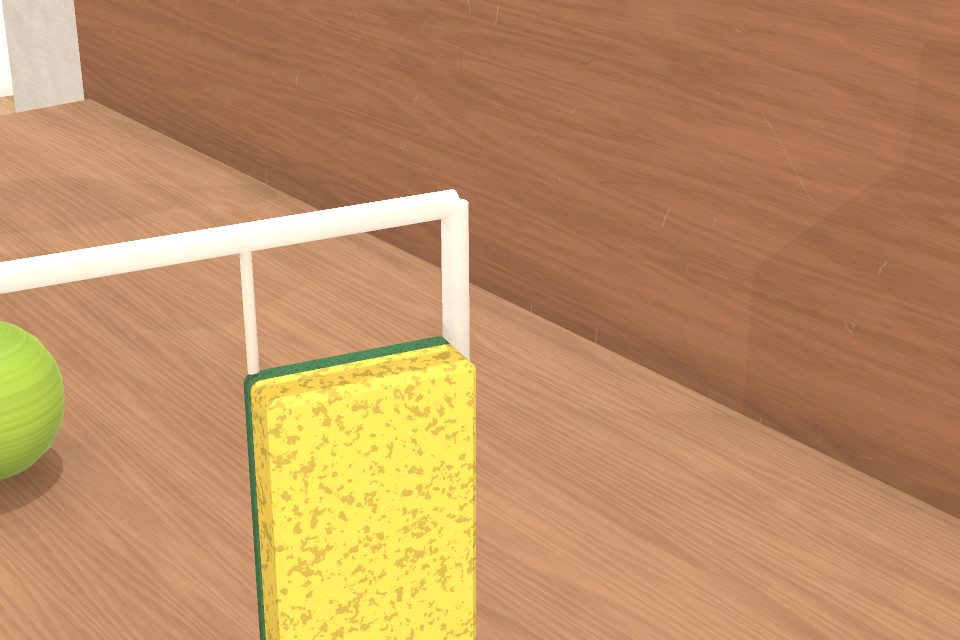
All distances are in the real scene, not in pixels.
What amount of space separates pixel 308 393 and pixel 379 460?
0.113ft

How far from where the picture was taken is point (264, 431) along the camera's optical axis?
0.482m

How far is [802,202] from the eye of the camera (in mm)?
739

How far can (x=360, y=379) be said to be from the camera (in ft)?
1.605

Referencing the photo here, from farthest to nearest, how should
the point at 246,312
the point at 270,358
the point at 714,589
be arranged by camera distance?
the point at 270,358 > the point at 714,589 > the point at 246,312

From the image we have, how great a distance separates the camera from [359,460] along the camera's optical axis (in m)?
0.494

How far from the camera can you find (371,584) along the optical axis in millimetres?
513

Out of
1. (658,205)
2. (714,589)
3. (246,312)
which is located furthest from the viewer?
(658,205)

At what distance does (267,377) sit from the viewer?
0.492m

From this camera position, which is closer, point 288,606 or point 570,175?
point 288,606

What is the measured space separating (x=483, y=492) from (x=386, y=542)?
229mm

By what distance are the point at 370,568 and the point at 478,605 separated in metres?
0.149

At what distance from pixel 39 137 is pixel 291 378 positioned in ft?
2.735

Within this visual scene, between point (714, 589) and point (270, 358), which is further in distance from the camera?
point (270, 358)

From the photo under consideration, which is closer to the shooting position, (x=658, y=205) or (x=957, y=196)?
(x=957, y=196)

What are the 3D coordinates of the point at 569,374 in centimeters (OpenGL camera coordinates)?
(4.8, -2.9, -85.2)

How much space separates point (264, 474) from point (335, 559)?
3.8 cm

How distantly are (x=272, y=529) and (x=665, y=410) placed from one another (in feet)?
1.174

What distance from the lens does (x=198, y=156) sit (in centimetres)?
120.7

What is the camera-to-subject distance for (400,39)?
965 mm

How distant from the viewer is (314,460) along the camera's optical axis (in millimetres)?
487

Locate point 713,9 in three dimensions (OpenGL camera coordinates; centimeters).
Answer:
(11.1, 14.8, -75.3)

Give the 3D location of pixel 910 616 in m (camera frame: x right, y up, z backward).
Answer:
(0.175, -0.121, -0.643)
